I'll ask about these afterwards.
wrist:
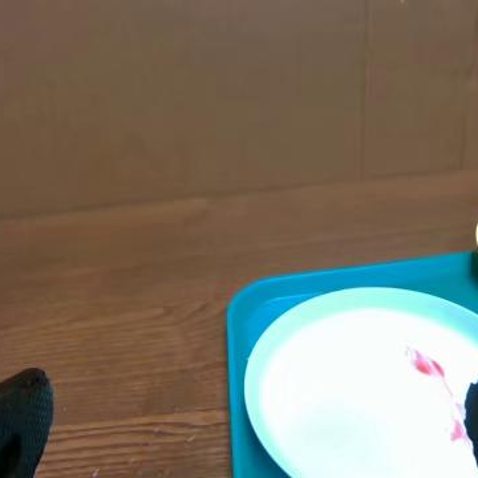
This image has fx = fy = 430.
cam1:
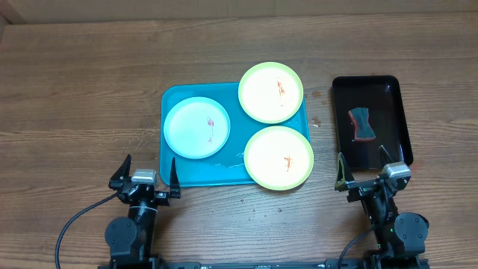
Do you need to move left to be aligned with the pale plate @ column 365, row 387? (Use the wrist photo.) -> no
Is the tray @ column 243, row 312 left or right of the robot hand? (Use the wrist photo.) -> left
